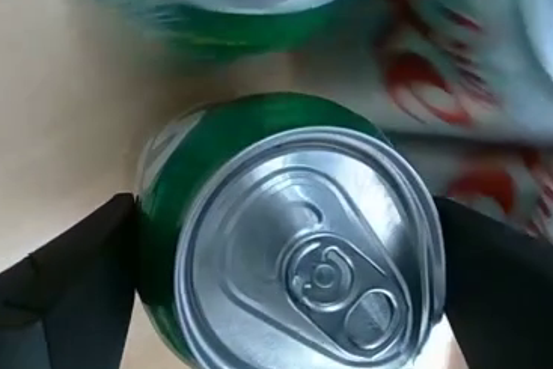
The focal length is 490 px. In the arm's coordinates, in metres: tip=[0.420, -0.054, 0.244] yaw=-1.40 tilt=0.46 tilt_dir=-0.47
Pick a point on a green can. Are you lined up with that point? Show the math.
Green can: at (302, 259)
Spot straight below the gripper: (296, 213)
Offset right in the picture ≈ -0.009 m
Offset up in the picture ≈ -0.005 m
Picture right, in the arm's axes = (cos(yaw), sin(yaw)) = (cos(-1.40), sin(-1.40)) = (0.170, -0.985)
Picture up, in the arm's axes = (-sin(yaw), cos(yaw)) = (0.985, 0.170)
Move = offset right * picture right + offset up * picture up = -0.009 * (0.170, -0.985) + (-0.005) * (0.985, 0.170) = (-0.006, 0.008) m
Target = tip + move = (0.420, -0.054) + (-0.006, 0.008) = (0.414, -0.046) m
Length of the move = sqrt((-0.006)^2 + 0.008^2) = 0.010 m
Lined up (within 0.02 m)? 0.010 < 0.02, so yes
